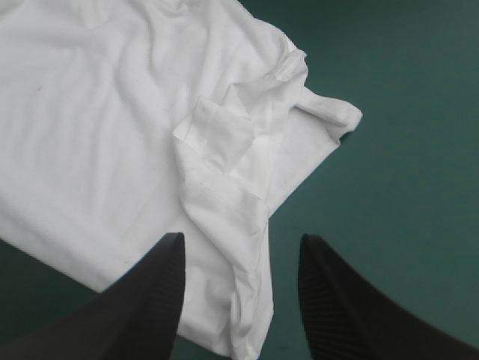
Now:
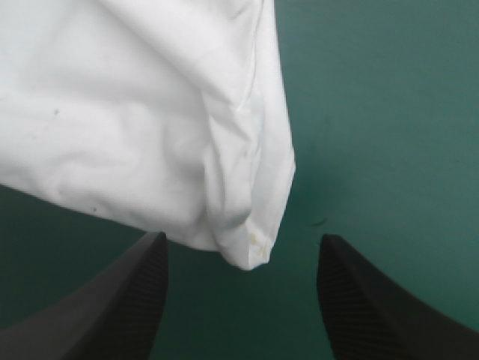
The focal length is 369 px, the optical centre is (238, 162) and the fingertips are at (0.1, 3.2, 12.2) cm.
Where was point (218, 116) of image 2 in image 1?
[240, 277]
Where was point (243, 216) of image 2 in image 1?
[248, 329]
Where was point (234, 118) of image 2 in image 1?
[248, 279]
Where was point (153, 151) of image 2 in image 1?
[201, 292]
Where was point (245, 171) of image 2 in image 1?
[251, 305]
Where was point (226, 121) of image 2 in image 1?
[244, 280]
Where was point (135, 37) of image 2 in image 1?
[203, 236]
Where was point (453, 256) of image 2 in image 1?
out of view
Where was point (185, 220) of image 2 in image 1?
[214, 332]
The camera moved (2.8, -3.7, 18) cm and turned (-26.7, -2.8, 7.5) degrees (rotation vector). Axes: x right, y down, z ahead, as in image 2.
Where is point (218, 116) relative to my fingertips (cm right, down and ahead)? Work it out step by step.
Same point in image 1: (240, 277)
Lens distortion: small
With the camera's turn undone = (240, 277) rotated by (26.7, 2.8, -7.5) degrees = (261, 99)
Parallax in x = 261 - 218 = 43 px
Pixels from centre = 261 - 238 = 23 px
Depth = (focal length × move right - pixels from centre × move ahead) / parallax = (369 × 2.8 - 23 × 18) / 43 = (1033.2 - 414) / 43 = 619.2 / 43 = 14.4 cm
Right of the camera = (x - centre x) × depth / focal length = (218 - 238) × 14.4 / 369 = -0.8 cm
Down from the camera = (y - centre y) × depth / focal length = (116 - 162) × 14.4 / 369 = -1.8 cm
From the fingertips = (right, down, depth) - fingertips = (-0.8, -1.8, 14.4) - (0.1, 3.2, 12.2) = (-0.9, -5.0, 2.2) cm
Would closing now pinch that exact spot? no
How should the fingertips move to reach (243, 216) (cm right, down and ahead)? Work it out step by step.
Same point in image 1: (248, 329)
Lens distortion: small
With the camera's turn undone = (248, 329) rotated by (26.7, 2.8, -7.5) degrees = (274, 144)
Parallax in y = 144 - 216 = -72 px
Pixels from centre = 144 - 162 = -18 px
Depth = (focal length × move down - pixels from centre × move ahead) / parallax = (369 × (-3.7) - (-18) × 18) / (-72) = (-1365.3 - (-324)) / (-72) = -1041.3 / (-72) = 14.5 cm
Right of the camera = (x - centre x) × depth / focal length = (243 - 238) × 14.5 / 369 = 0.2 cm
Down from the camera = (y - centre y) × depth / focal length = (216 - 162) × 14.5 / 369 = 2.1 cm
From the fingertips = (right, down, depth) - fingertips = (0.2, 2.1, 14.5) - (0.1, 3.2, 12.2) = (0.1, -1.1, 2.3) cm
Would closing now pinch that exact spot? no
